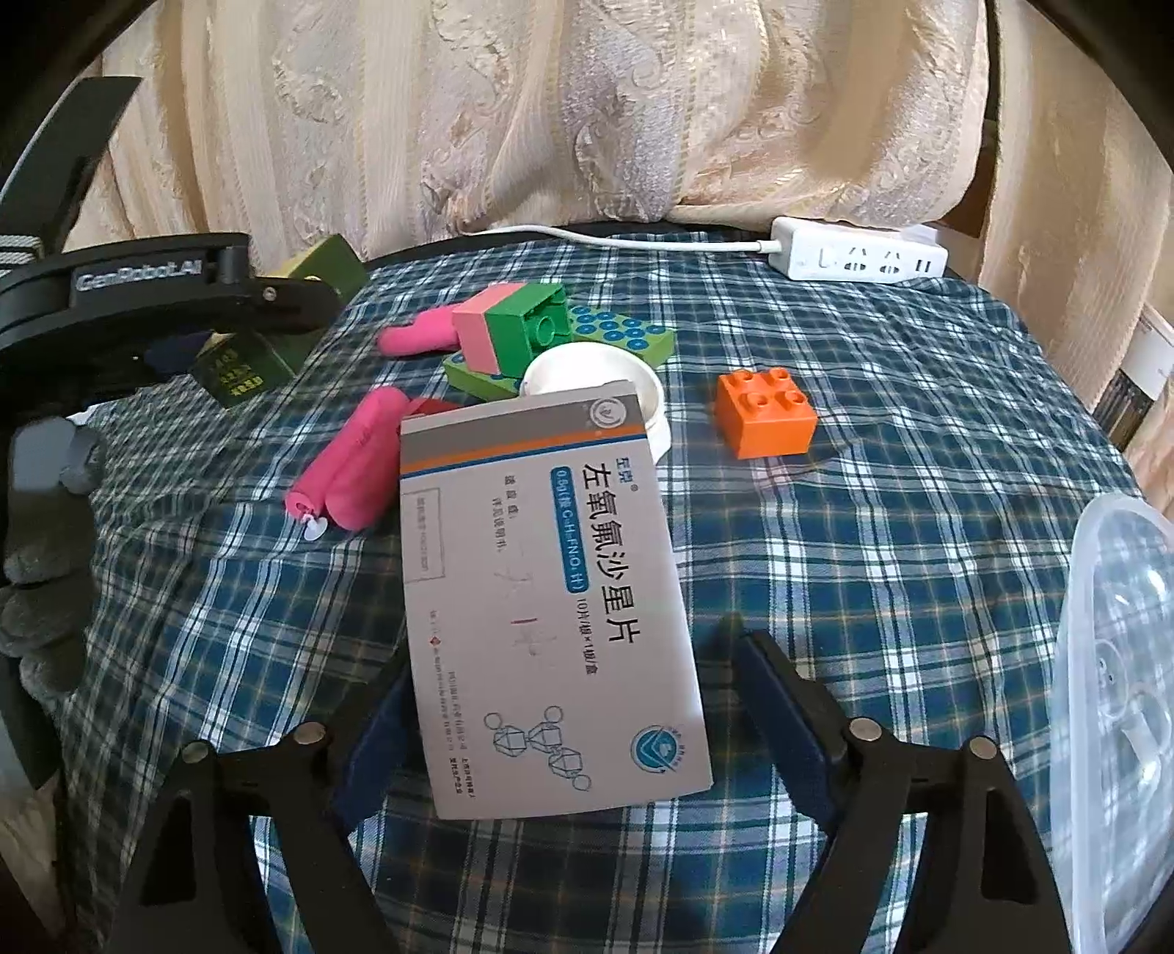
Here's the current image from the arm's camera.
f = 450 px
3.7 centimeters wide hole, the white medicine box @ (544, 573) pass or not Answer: no
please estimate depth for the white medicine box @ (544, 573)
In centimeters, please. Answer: Somewhere near 9.7 centimeters.
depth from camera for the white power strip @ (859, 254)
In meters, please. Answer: Somewhere near 0.263 meters.
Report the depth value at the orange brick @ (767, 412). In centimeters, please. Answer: Depth: 15.5 centimeters.
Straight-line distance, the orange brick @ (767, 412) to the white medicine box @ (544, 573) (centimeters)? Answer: 10.8 centimeters or so.
